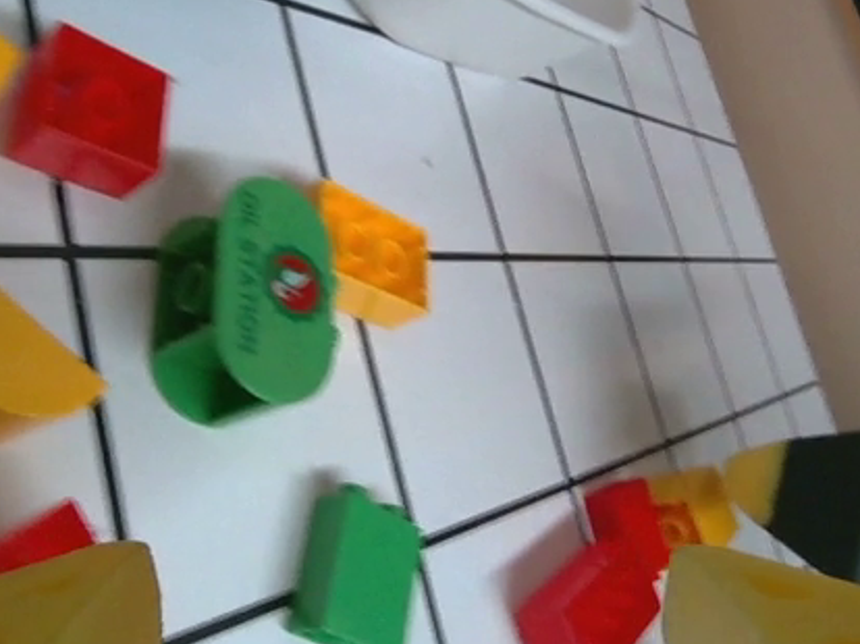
> Viewed from the camera, which direction does the red brick at <597, 611> move if it trades places with the green brick at <356, 572>: right or left?
left
> To place a cup beside the orange brick at <374, 252> on the side away from the red brick at <597, 611>, should it go right or left of the orange brick at <374, 252> in the image?
left
